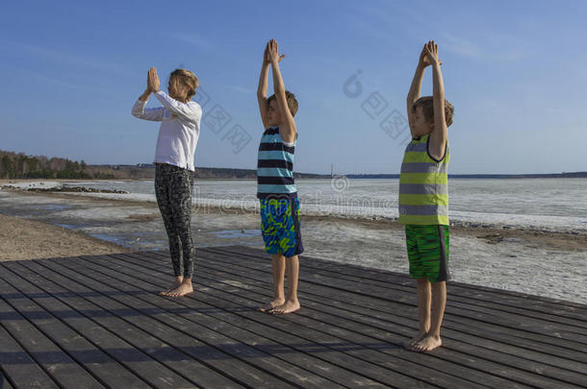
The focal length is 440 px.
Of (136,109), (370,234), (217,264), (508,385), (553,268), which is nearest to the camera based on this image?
(508,385)

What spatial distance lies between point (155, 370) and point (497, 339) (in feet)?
6.65

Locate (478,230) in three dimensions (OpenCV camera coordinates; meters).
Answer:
(5.87, 1.13, 13.88)

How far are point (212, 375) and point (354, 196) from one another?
38514mm

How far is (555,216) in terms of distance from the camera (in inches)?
756

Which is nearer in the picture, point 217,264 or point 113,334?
point 113,334

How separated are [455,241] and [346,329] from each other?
8863mm

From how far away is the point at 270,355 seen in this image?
7.97ft

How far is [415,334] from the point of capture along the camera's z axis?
2779mm

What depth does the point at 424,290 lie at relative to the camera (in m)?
2.64

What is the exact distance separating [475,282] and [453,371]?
4.17 m

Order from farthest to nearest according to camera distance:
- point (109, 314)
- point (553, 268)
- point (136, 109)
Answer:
point (553, 268) > point (136, 109) > point (109, 314)

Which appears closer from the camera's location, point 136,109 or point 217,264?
point 136,109

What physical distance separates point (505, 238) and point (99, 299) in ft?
36.4

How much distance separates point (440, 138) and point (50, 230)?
12.6m

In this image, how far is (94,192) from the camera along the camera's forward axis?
4250 cm

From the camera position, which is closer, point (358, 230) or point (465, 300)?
point (465, 300)

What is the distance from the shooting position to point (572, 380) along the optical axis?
2.11 metres

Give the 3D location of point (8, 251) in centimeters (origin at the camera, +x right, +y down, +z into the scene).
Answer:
(-549, 109, 843)

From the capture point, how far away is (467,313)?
327 centimetres

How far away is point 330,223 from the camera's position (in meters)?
14.5

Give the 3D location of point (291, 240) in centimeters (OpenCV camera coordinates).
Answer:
(-2, 34, 323)

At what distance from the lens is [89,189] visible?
4734cm
